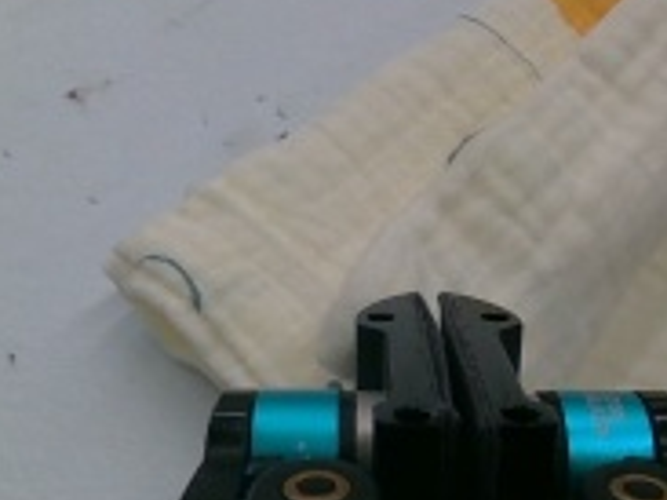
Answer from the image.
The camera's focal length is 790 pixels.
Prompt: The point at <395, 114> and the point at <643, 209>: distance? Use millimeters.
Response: About 62 mm

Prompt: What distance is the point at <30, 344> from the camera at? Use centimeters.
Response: About 17.1 cm

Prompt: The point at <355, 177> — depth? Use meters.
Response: About 0.182 m

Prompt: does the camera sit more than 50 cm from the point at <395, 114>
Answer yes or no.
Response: No

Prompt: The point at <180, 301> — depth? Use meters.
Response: About 0.157 m

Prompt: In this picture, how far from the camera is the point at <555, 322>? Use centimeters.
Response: About 15.8 cm

